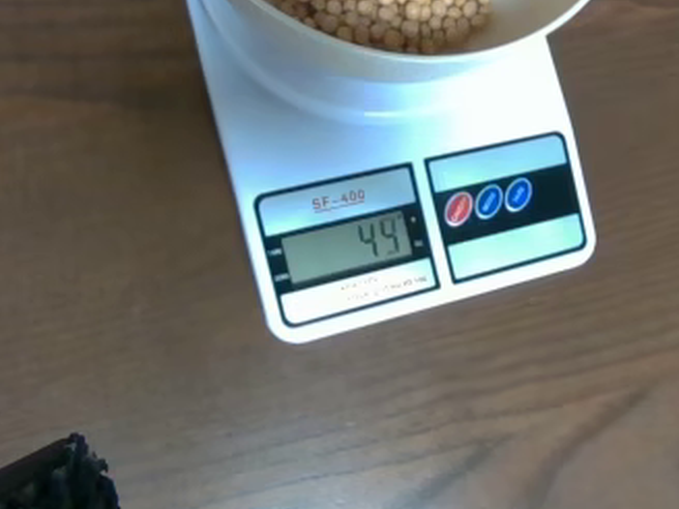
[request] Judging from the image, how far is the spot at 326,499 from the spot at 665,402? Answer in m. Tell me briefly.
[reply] As the crow flies, the spot at 326,499 to the spot at 665,402 is 0.166m.
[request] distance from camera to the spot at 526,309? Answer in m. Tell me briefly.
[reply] The estimated depth of the spot at 526,309 from the camera is 0.304m.
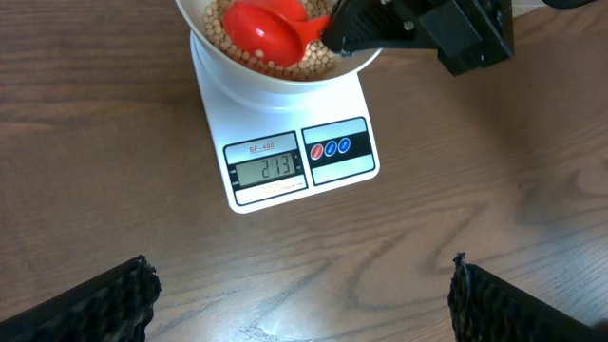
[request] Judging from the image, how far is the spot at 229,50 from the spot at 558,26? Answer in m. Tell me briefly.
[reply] As the crow flies, the spot at 229,50 to the spot at 558,26 is 0.467m.
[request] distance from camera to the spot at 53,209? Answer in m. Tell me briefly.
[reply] The estimated depth of the spot at 53,209 from the camera is 0.246m.
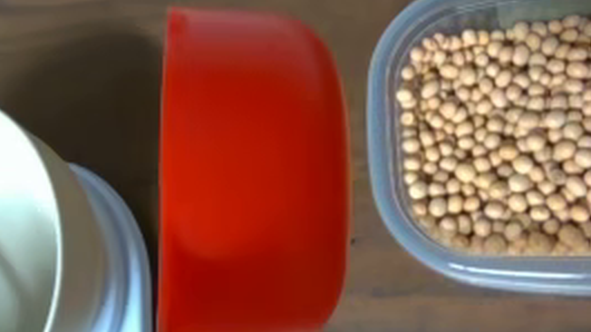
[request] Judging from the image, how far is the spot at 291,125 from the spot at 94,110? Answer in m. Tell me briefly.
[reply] As the crow flies, the spot at 291,125 to the spot at 94,110 is 0.351m.
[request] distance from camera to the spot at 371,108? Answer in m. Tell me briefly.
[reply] The estimated depth of the spot at 371,108 from the camera is 0.297m.
